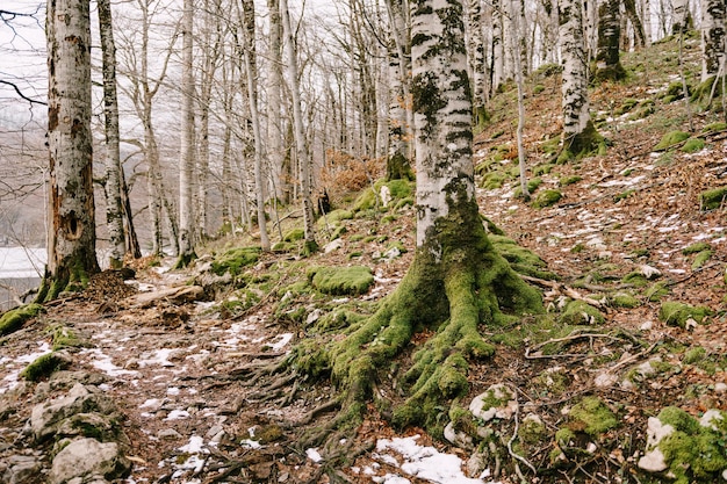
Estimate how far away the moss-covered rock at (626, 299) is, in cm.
402.3
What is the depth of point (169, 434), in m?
3.574
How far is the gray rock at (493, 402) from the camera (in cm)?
314.1
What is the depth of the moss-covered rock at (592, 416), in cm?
275.8
